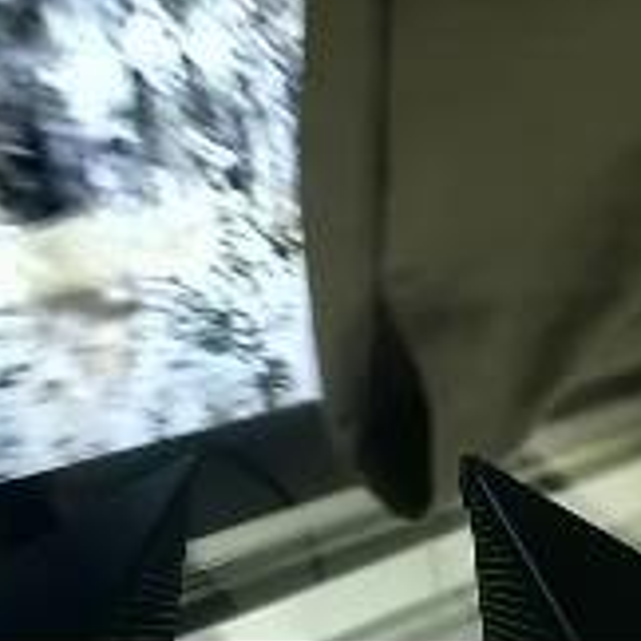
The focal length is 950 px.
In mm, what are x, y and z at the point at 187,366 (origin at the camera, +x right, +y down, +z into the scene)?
(-35, 12, 252)

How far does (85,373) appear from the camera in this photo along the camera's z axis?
23.9 centimetres

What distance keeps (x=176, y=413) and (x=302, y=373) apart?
39mm

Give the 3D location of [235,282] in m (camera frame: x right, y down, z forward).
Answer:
(-0.022, -0.010, 0.249)

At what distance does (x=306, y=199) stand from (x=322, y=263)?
18 millimetres

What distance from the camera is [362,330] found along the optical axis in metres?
0.27

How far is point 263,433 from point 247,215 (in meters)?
0.07

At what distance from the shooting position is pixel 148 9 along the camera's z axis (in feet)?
0.69

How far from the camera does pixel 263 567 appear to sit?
29.5 cm

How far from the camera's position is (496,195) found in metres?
0.27

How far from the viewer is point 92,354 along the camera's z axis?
0.778 feet

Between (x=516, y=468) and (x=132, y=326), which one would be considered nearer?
(x=132, y=326)

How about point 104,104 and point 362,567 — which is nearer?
point 104,104

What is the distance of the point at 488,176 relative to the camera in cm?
26.7

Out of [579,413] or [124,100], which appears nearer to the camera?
[124,100]

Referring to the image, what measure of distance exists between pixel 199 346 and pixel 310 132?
0.206 feet

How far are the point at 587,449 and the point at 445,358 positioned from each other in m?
0.09

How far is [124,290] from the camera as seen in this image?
23.4cm

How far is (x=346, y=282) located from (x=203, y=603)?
110 millimetres

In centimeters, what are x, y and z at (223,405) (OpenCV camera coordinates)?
(-2.7, 2.4, 26.3)

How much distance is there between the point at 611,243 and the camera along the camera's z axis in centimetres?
29.2
